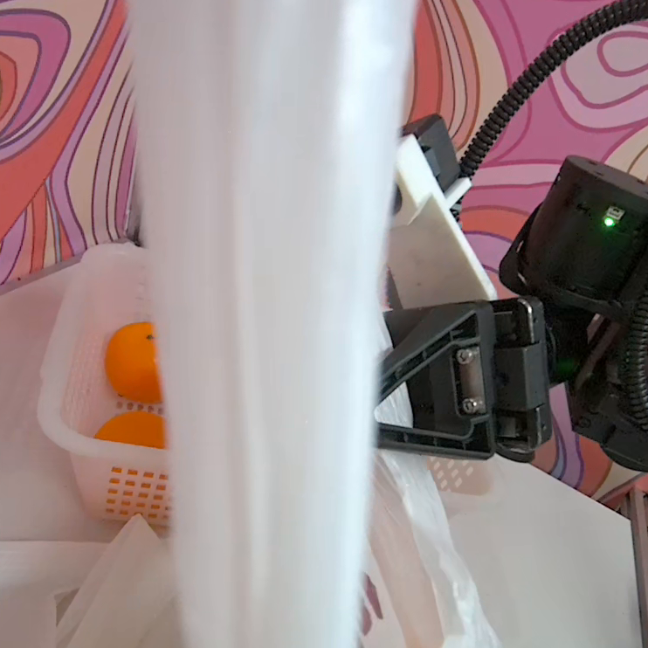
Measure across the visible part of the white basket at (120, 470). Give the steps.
Actual span ≈ 22.7 cm
Opposite edges: (86, 253), (110, 518)
Span in pixels = √((110 - 86)² + (518 - 253)²) = 266 px
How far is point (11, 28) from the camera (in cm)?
54.7
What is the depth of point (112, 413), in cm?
53.3
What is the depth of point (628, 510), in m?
0.70
